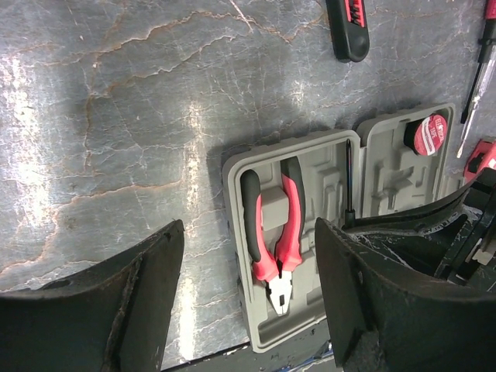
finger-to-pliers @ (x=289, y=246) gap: 0.12 m
